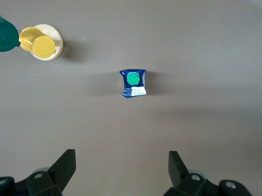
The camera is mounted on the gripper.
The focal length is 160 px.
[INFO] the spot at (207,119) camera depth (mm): 623
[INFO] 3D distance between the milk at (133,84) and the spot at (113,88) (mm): 220
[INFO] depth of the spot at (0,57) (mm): 608
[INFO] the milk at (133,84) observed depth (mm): 407
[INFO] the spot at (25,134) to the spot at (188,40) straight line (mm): 750
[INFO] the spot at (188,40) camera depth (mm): 575
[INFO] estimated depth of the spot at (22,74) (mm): 616
